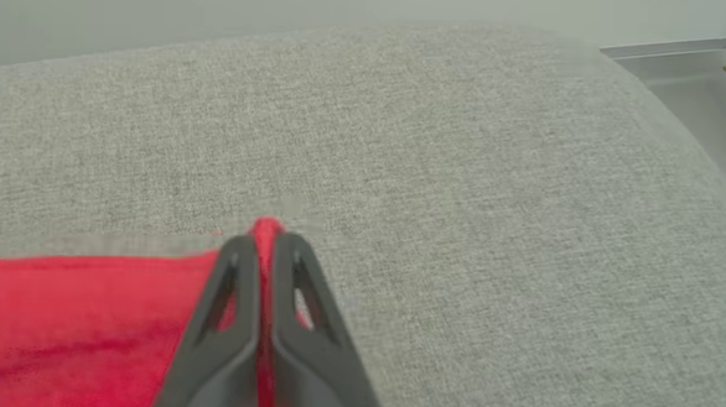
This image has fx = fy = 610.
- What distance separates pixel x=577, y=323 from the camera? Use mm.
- 211 millimetres.
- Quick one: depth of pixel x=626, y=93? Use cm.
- 30.6 centimetres.
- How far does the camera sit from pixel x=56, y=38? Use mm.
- 536 millimetres.
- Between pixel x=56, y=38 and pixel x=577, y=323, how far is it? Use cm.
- 51.8 centimetres.
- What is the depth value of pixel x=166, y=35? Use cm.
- 56.6 centimetres.
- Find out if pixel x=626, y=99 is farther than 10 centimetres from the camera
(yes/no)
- Yes.
